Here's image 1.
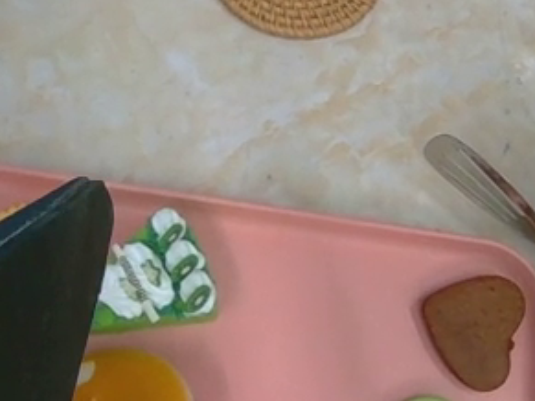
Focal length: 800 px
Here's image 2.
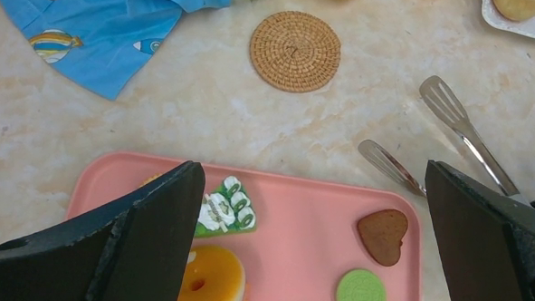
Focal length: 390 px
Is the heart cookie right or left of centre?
Right.
